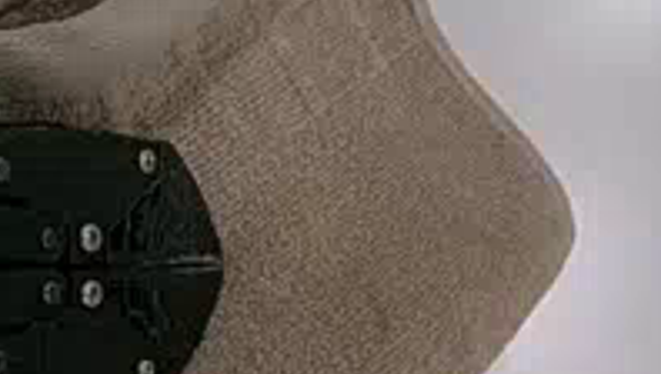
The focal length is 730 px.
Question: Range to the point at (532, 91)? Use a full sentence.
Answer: The camera sees the point at (532, 91) at a depth of 13.3 inches.

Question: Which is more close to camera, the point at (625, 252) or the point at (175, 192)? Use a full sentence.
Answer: Between the point at (625, 252) and the point at (175, 192), the lens is nearest to the point at (175, 192).

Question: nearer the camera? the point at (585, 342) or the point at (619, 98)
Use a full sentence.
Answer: Of the point at (585, 342) and the point at (619, 98), the lower depth value goes to the point at (585, 342).

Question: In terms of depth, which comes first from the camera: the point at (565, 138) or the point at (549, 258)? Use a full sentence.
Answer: Of the point at (565, 138) and the point at (549, 258), the one in front from the camera's view is the point at (549, 258).

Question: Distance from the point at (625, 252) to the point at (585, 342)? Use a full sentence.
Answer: The direct distance between the point at (585, 342) and the point at (625, 252) works out to 2.4 inches.

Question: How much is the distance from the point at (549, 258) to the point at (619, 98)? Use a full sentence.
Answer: The point at (549, 258) and the point at (619, 98) are 5.9 inches apart.

